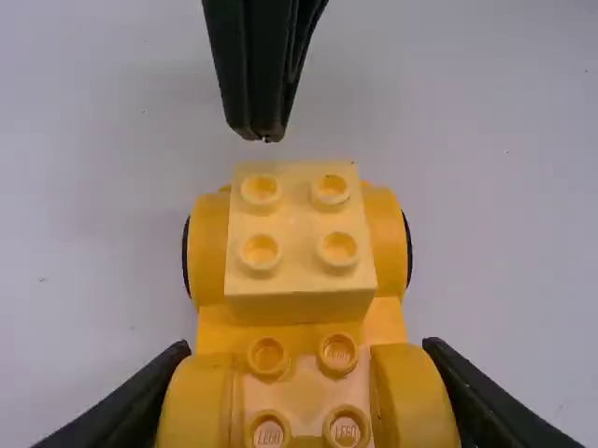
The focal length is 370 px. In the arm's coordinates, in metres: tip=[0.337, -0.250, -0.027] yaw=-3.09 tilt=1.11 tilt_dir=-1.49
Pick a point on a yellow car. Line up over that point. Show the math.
Yellow car: at (299, 303)
Where the gripper would land: (308, 359)
Gap right in the picture: about -0.001 m
Gap up in the picture: about 0.005 m
Picture right, in the arm's axes = (cos(yaw), sin(yaw)) = (cos(-3.09), sin(-3.09)) = (-0.999, -0.052)
Picture up, in the arm's axes = (-sin(yaw), cos(yaw)) = (0.052, -0.999)
Move = gap right * picture right + gap up * picture up = -0.001 * (-0.999, -0.052) + 0.005 * (0.052, -0.999) = (0.001, -0.005) m
New position = tip + move = (0.337, -0.250) + (0.001, -0.005) = (0.338, -0.255) m
Distance to move = sqrt(0.001^2 + (-0.005)^2) = 0.005 m
Lined up before the move (within 0.02 m)? 0.005 < 0.02, so yes
